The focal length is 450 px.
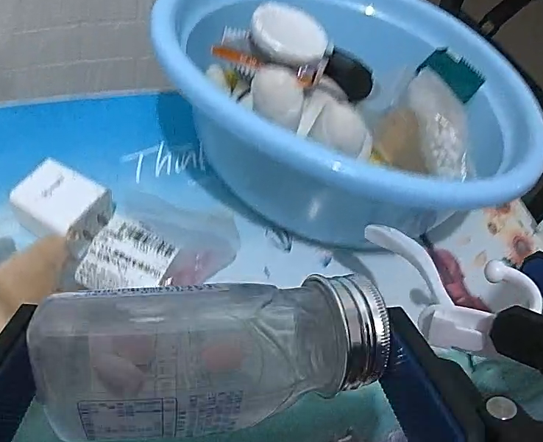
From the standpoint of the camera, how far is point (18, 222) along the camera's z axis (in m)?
0.232

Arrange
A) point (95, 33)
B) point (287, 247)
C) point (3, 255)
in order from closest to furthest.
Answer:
point (3, 255)
point (287, 247)
point (95, 33)

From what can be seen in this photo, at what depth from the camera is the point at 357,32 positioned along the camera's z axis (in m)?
0.350

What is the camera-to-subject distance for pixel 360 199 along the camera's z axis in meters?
0.210

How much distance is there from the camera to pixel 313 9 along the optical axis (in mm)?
341

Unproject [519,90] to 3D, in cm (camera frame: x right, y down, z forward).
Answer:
(17.6, -8.6, 27.4)

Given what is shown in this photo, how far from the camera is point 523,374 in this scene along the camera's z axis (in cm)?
24.3

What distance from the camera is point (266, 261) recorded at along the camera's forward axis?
25.6 centimetres

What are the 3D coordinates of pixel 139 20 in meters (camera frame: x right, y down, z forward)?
(-0.218, -0.339, 0.691)

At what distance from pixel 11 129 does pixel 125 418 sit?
0.870 feet

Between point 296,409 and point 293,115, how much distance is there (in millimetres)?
136

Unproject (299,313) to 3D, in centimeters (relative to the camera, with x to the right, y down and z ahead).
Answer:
(0.7, 2.1, 10.2)

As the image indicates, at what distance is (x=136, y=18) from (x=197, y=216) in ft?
1.863

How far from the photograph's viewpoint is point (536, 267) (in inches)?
6.67

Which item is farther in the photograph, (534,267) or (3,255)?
(3,255)

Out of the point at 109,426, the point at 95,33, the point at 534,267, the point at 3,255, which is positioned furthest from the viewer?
the point at 95,33

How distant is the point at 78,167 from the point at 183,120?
8.6 centimetres

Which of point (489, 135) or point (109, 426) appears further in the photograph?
point (489, 135)

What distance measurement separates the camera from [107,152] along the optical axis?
282 millimetres

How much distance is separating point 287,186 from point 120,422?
15.4 centimetres

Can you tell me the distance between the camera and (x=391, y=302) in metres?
0.257

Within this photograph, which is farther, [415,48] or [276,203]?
[415,48]
